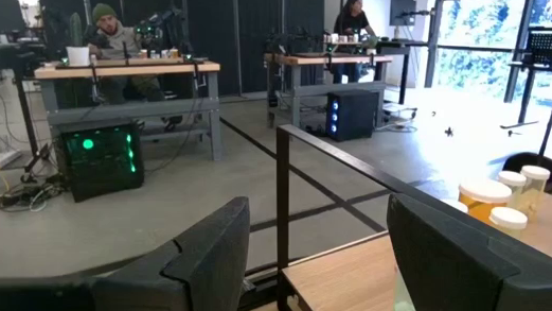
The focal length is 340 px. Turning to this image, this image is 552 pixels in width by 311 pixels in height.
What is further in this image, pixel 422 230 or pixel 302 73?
pixel 302 73

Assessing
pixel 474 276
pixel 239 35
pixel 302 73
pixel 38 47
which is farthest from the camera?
pixel 239 35

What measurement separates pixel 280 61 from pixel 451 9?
9.237 ft

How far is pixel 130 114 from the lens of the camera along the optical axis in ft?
7.836

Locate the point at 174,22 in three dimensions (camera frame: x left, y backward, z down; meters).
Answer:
(0.814, -2.750, -1.061)

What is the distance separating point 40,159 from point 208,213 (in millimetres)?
1482

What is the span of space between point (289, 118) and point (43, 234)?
7.548 feet

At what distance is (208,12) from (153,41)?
4.222ft

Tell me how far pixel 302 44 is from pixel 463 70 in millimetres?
2452

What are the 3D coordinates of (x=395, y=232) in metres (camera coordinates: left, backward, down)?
(-0.034, -0.098, 0.022)

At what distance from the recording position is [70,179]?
2.269 metres

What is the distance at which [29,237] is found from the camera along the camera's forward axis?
189.3 centimetres

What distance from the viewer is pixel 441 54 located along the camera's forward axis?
174.72 inches

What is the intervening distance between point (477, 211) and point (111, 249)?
183.3 centimetres

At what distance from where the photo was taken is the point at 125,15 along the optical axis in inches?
137.15

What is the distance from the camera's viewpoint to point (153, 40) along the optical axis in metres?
2.603

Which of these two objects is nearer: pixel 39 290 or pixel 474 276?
pixel 39 290

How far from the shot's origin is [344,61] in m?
2.997

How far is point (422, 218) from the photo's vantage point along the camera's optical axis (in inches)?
3.31

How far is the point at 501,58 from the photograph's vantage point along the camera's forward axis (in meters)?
3.916

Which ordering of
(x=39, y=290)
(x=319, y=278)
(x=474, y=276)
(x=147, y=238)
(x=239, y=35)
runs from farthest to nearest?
1. (x=239, y=35)
2. (x=147, y=238)
3. (x=319, y=278)
4. (x=474, y=276)
5. (x=39, y=290)

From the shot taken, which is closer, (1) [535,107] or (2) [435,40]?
(1) [535,107]

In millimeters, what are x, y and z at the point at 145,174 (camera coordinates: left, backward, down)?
(997, -2655, 146)
